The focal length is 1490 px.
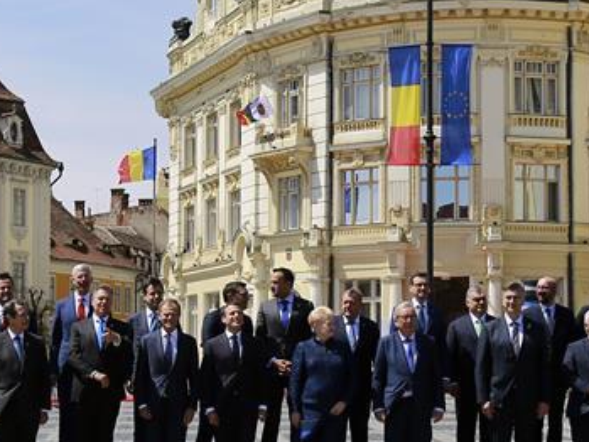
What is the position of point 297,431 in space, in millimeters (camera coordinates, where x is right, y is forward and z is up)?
(28, 13139, -1848)

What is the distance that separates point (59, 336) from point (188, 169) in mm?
46831

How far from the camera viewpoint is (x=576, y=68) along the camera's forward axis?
159 ft

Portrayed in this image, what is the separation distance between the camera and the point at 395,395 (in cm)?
1291

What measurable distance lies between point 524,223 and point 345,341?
114ft

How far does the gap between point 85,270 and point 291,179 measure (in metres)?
37.6

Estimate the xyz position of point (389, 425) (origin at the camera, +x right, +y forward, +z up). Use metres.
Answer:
(0.81, 13.02, -1.78)

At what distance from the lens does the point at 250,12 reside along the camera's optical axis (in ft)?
174

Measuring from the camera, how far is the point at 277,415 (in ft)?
46.0

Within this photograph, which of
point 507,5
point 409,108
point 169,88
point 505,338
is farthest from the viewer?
point 169,88

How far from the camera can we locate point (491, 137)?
4791 centimetres

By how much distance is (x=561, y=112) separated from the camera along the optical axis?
4843 centimetres

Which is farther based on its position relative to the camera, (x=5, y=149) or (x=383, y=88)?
(x=5, y=149)

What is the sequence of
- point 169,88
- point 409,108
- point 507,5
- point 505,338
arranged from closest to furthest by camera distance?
point 505,338 < point 409,108 < point 507,5 < point 169,88

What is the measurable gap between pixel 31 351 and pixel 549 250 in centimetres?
3656

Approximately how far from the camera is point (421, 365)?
42.9 feet

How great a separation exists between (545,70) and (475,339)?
35942 mm

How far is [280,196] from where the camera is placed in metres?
51.4

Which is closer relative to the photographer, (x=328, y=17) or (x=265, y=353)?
(x=265, y=353)

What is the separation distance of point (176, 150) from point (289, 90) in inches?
446

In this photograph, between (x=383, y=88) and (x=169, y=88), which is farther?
(x=169, y=88)

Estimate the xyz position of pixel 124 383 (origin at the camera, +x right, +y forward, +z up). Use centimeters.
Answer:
(-150, 1308, -144)

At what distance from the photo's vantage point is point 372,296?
1891 inches
